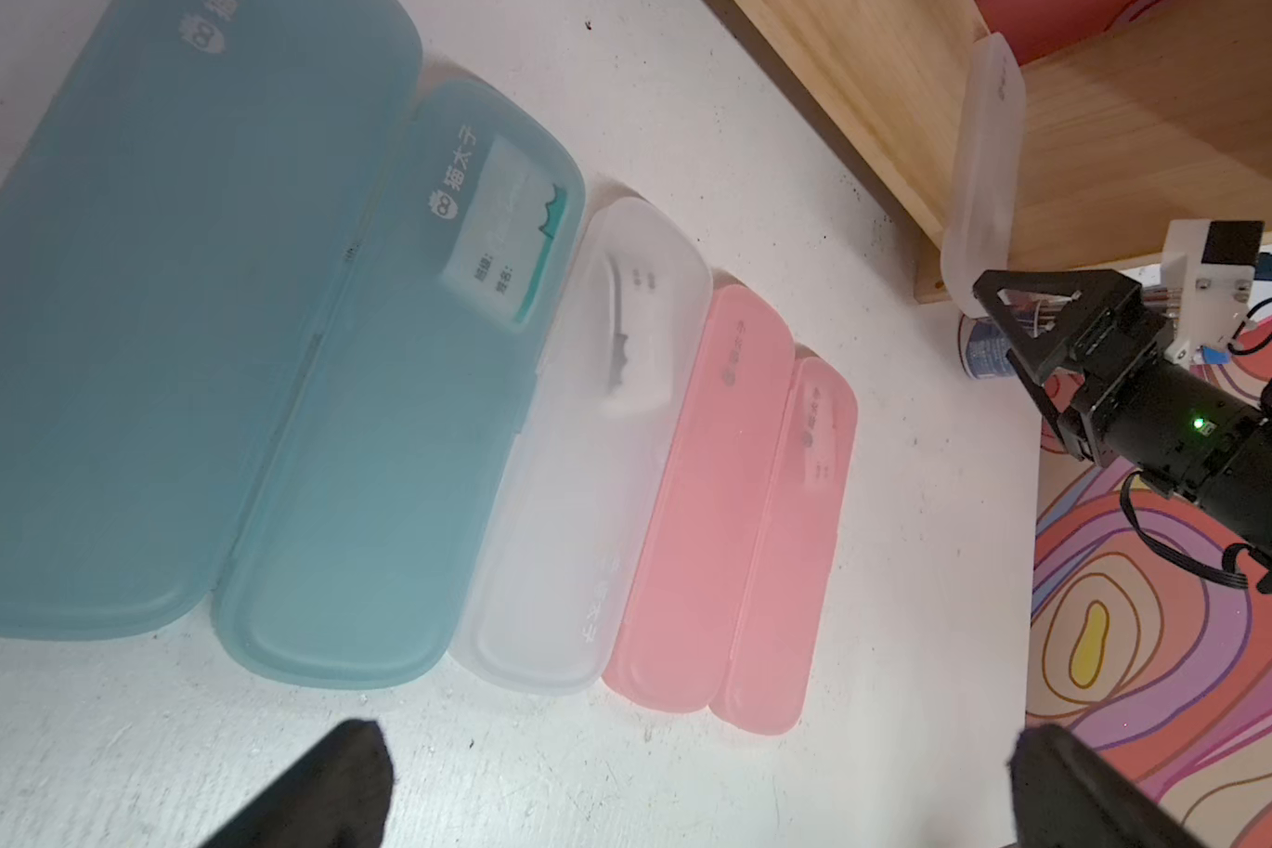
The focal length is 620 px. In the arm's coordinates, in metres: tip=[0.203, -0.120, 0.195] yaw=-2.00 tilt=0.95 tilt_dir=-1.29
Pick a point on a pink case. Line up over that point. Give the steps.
Pink case: at (672, 645)
Spot straight below the gripper: (358, 602)
Offset right in the image ~ 0.148 m
Offset up in the image ~ -0.042 m
Image right, in the arm's axes = (cos(yaw), sin(yaw)) = (cos(-2.00), sin(-2.00)) = (-0.416, -0.909)
Image up, in the arm's axes = (-sin(yaw), cos(yaw)) = (0.909, -0.416)
Move = offset right * image right + offset up * image up = 0.148 * (-0.416, -0.909) + (-0.042) * (0.909, -0.416) = (-0.100, -0.117) m
Goal = tip + move = (0.203, -0.120) + (-0.100, -0.117) = (0.103, -0.237) m
Distance to move = sqrt((-0.100)**2 + (-0.117)**2) = 0.154 m
Lined up already (within 0.02 m)? 0.154 >= 0.02, so no
